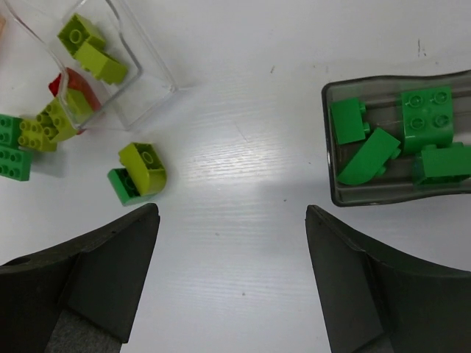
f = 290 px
Input: To nudge the yellow-green lego at (140, 158) with the gripper, which way should the gripper head, right or left, from the camera's view?
Output: Left
Input: If the yellow-green lego at (140, 158) is dragged toward the green brick at (380, 148), which side of the yellow-green lego at (140, 158) leads, right or left?
Output: Right
